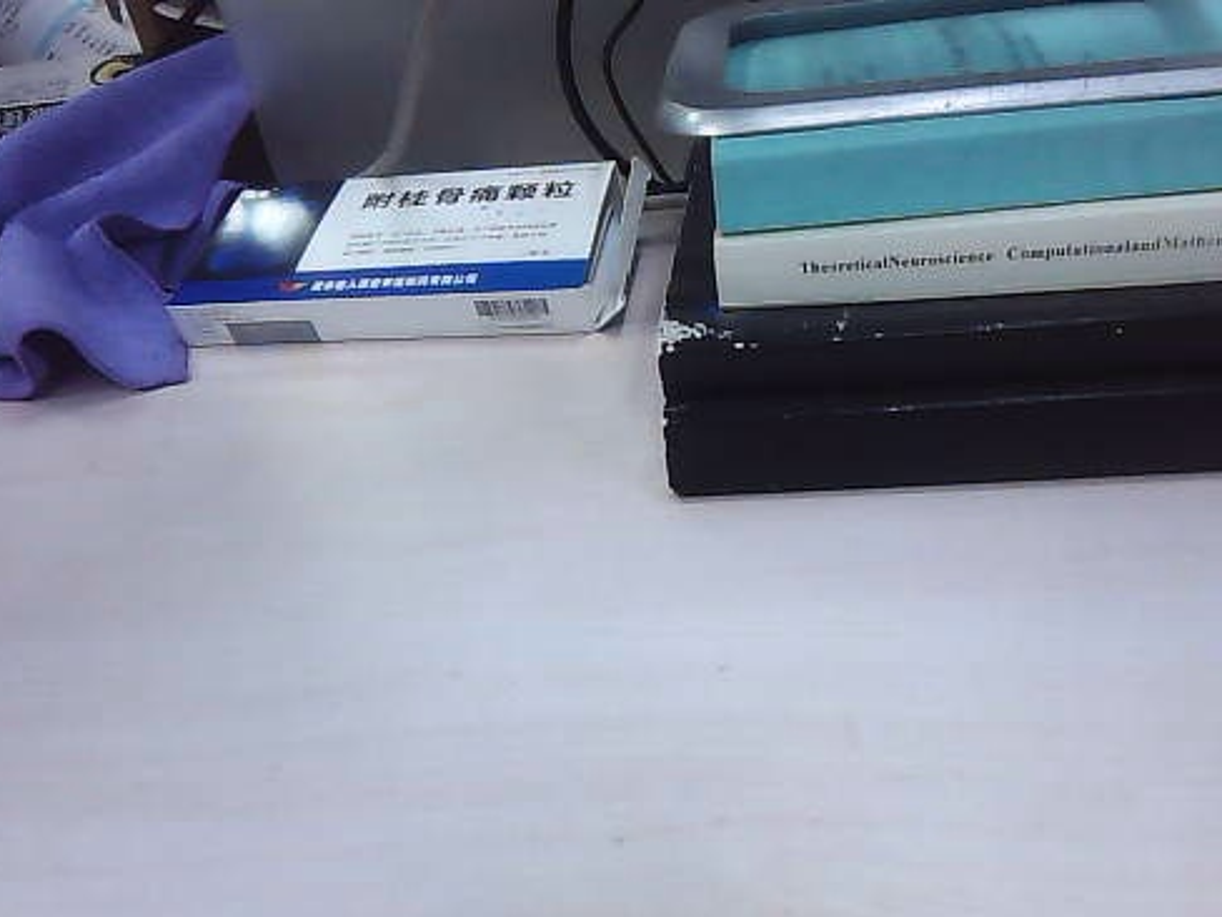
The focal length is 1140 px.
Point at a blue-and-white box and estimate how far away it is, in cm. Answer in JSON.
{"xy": [507, 249], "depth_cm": 48.3}
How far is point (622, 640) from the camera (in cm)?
31.7
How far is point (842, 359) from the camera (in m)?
0.349
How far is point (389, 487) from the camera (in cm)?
39.5
